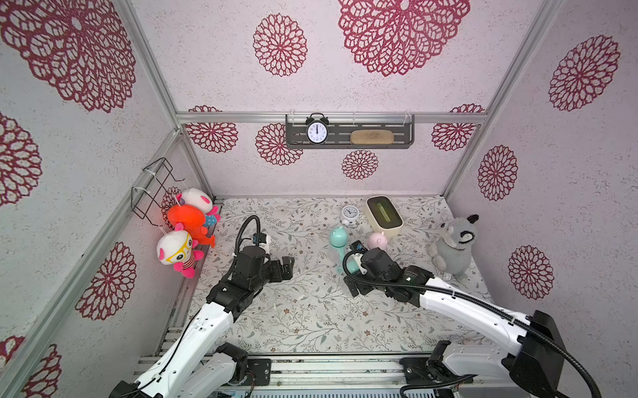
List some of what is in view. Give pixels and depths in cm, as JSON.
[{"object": "white pink plush top", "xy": [190, 195], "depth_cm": 95.7}, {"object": "grey raccoon plush", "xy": [456, 247], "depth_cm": 87.5}, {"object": "black alarm clock", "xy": [316, 124], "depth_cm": 91.1}, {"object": "cream box green lid", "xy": [381, 215], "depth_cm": 108.8}, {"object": "black wire basket", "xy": [148, 198], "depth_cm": 77.0}, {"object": "white small alarm clock", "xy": [350, 213], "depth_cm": 112.8}]
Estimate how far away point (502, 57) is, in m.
0.809
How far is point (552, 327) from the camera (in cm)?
42.3
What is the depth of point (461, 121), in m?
0.992
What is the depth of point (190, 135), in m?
1.015
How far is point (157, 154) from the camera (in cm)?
86.0
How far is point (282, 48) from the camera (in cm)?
78.6
